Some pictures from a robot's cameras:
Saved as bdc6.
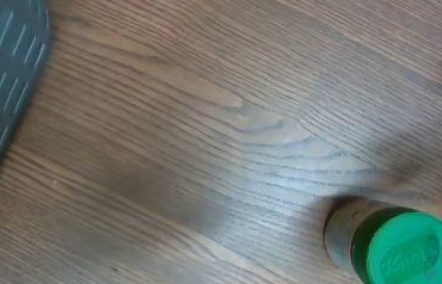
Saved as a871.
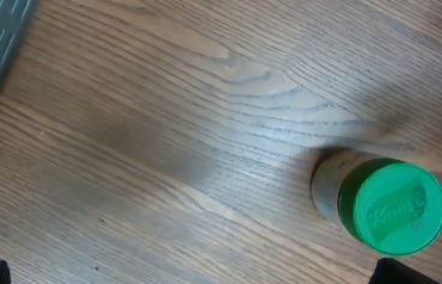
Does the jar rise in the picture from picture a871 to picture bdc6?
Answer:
No.
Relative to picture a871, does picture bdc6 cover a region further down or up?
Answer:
Up.
